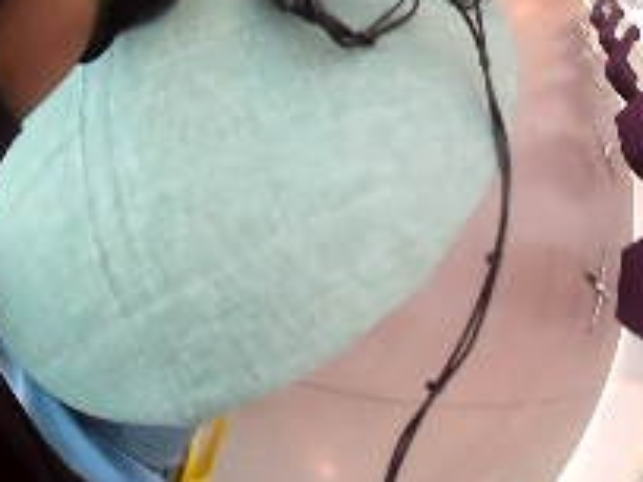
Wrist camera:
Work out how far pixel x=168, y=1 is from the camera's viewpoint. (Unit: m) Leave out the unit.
0.126

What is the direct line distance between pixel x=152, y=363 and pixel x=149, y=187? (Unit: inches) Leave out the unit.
3.9

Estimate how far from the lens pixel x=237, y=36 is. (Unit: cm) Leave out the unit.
13.3

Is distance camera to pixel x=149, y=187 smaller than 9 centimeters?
no

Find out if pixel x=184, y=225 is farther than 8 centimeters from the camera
yes

